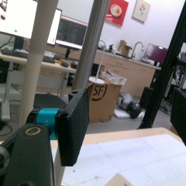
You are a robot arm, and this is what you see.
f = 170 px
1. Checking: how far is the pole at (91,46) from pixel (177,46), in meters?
1.381 m
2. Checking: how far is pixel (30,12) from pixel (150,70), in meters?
2.618 m
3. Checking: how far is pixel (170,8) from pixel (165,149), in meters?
3.950 m
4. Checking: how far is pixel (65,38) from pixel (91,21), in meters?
1.783 m
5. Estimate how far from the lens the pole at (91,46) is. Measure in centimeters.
20.5 cm
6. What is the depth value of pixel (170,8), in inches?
141.0 in
